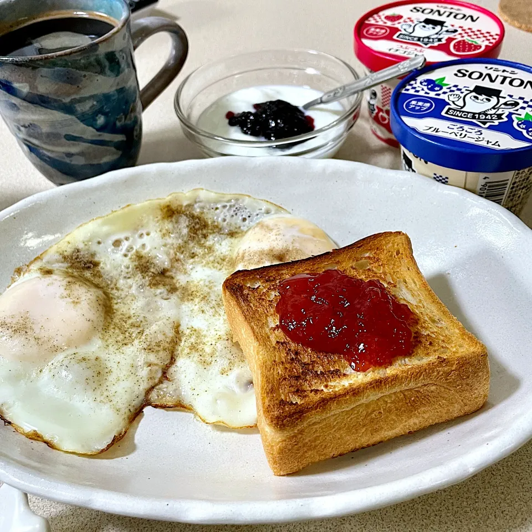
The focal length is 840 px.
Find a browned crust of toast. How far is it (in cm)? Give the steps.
Location: (325, 383)
Endpoints: (250, 365), (487, 358)
Apparent size = √((487 − 250)² + (365 − 358)²) = 237 px
True size ≈ 10.7 cm
Distance from the camera = focal length × true size / apparent size = 840 × 10.7 / 237 = 37.9 cm
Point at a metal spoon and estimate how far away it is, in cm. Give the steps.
Location: (369, 81)
Endpoints: (301, 108), (424, 59)
Apparent size = √((424 − 301)² + (108 − 59)²) = 132 px
True size ≈ 7.8 cm
Distance from the camera = focal length × true size / apparent size = 840 × 7.8 / 132 = 49.6 cm
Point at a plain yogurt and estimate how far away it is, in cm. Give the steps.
Location: (261, 96)
Endpoints: (197, 123), (344, 112)
Apparent size = √((344 − 197)² + (123 − 112)²) = 147 px
True size ≈ 9.4 cm
Distance from the camera = focal length × true size / apparent size = 840 × 9.4 / 147 = 53.7 cm
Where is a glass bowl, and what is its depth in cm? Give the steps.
Location: (267, 75)
Endpoints: (174, 103), (362, 96)
Apparent size = √((362 − 174)² + (103 − 96)²) = 188 px
True size ≈ 12.5 cm
Distance from the camera = focal length × true size / apparent size = 840 × 12.5 / 188 = 55.9 cm
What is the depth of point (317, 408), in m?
0.37
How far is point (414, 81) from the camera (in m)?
0.47
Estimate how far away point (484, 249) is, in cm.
42.9
